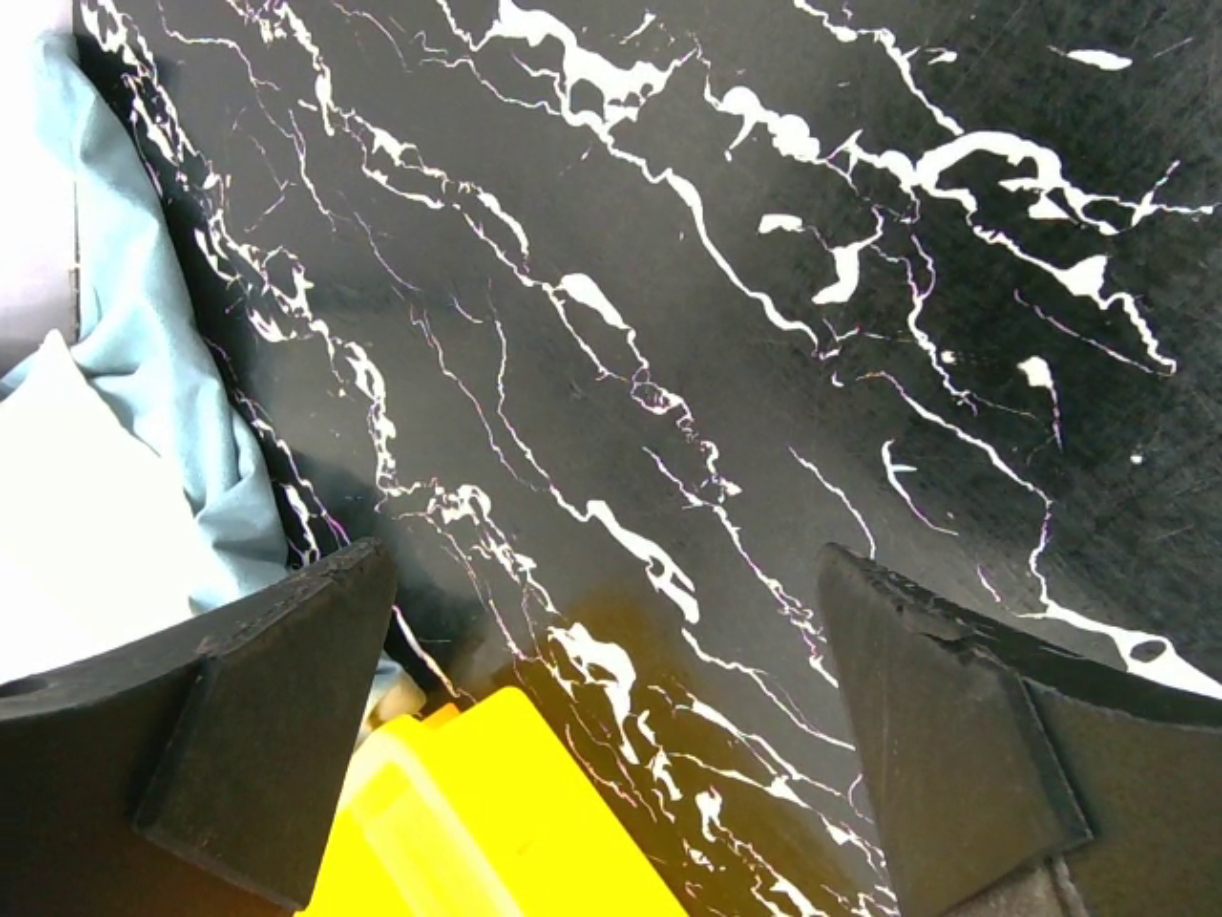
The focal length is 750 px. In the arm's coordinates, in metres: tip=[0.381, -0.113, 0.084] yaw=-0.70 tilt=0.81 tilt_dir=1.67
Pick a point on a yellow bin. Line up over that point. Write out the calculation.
Yellow bin: pixel (480, 824)
Spot straight below the gripper: (768, 466)
Error right in the image ≈ -0.069 m
Error up in the image ≈ -0.128 m
Image right, in the arm's axes = (cos(yaw), sin(yaw)) = (cos(-0.70), sin(-0.70)) = (0.765, -0.644)
Image up, in the arm's axes = (-sin(yaw), cos(yaw)) = (0.644, 0.765)
Move = error right * image right + error up * image up = -0.069 * (0.765, -0.644) + (-0.128) * (0.644, 0.765) = (-0.135, -0.053) m
New position = tip + move = (0.381, -0.113) + (-0.135, -0.053) = (0.246, -0.166) m
Distance to move = sqrt((-0.135)^2 + (-0.053)^2) = 0.145 m
Lined up before moving (within 0.02 m)? 0.145 >= 0.02, so no
